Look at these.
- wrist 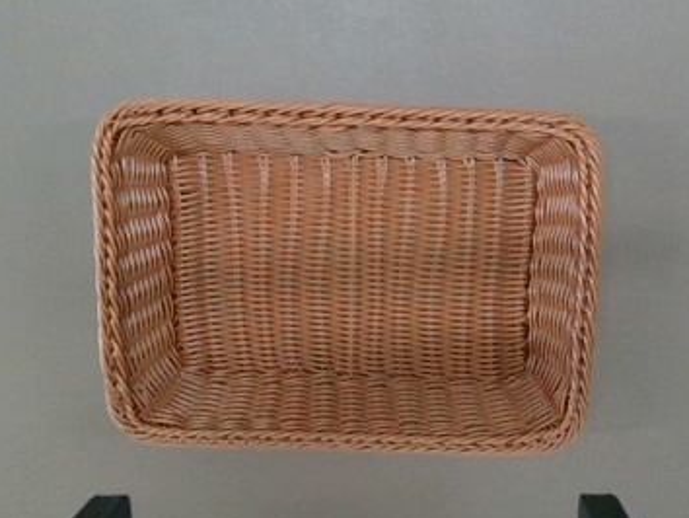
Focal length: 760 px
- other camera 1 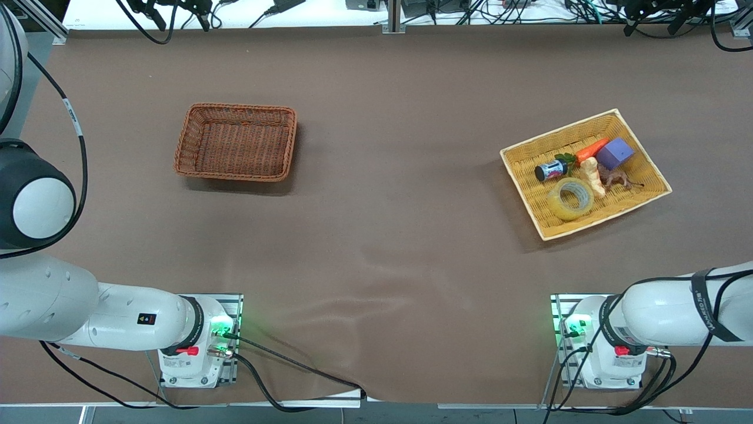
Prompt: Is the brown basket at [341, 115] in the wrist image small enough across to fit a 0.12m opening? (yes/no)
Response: No

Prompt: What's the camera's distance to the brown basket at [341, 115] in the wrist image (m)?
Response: Estimated at 0.502m.

